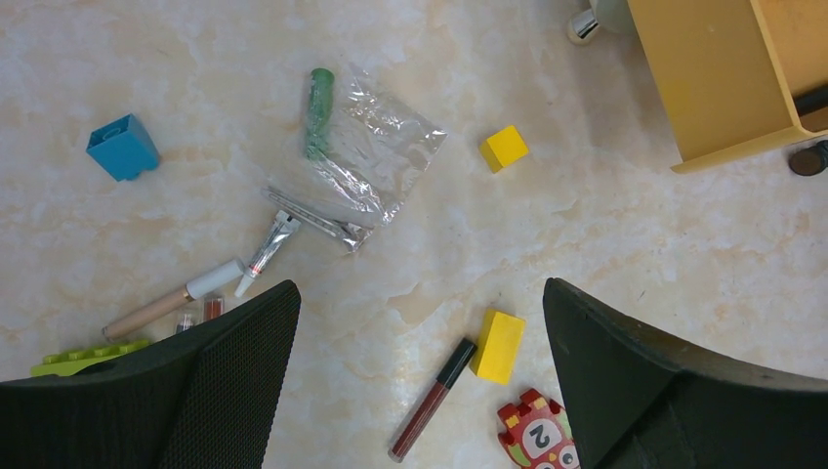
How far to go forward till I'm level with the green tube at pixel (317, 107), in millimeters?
195 mm.
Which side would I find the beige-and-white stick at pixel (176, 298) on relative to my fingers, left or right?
Left.
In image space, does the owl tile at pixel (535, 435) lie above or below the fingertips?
Below.
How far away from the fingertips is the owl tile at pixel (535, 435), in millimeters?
228 mm.
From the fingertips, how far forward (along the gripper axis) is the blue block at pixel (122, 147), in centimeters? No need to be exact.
15 cm.
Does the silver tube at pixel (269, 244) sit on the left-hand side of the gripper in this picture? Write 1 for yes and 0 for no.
1
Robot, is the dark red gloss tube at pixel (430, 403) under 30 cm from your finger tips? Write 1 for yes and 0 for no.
1
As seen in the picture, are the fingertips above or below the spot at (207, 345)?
Above.
